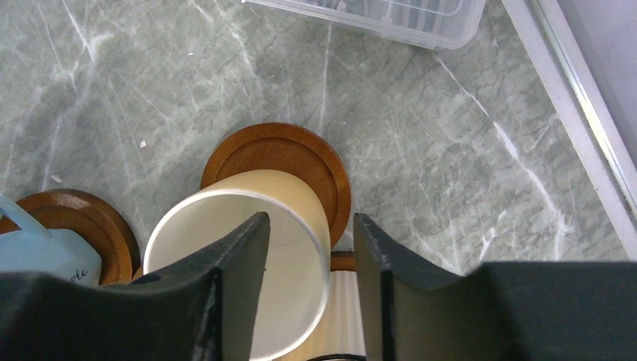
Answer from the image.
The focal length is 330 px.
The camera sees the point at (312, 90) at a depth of 9.0 in.
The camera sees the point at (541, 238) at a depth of 9.5 in.
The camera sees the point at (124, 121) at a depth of 9.4 in.
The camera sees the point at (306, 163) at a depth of 9.1 in.
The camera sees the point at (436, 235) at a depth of 9.7 in.
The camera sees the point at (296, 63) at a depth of 8.9 in.
